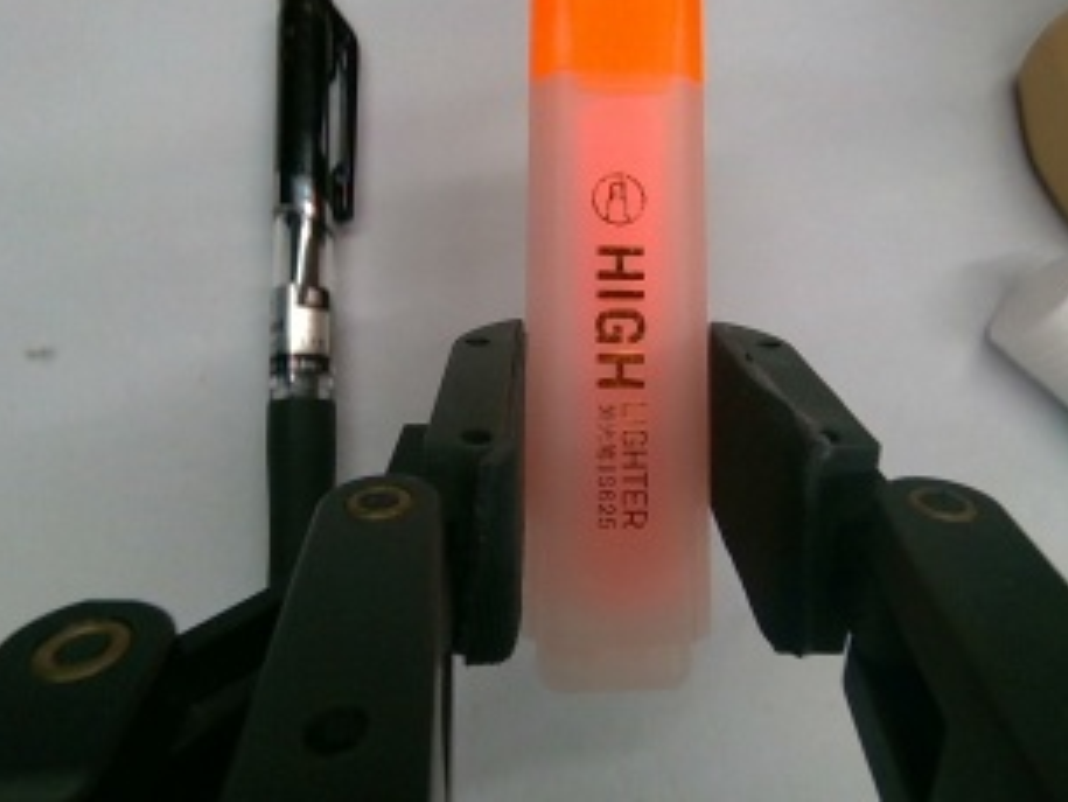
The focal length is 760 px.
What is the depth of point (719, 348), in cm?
9.8
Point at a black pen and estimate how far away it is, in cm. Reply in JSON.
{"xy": [320, 40], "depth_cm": 14.9}
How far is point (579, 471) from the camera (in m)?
0.10
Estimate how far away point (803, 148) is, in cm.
17.6
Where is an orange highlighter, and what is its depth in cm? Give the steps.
Pixel: (618, 285)
Opposite edges: (530, 325), (705, 325)
Span in the image = 705 - 530 = 175 px
Real span: about 2.2 cm
Depth = focal length * real span / span in the image = 760 * 2.2 / 175 = 9.6 cm
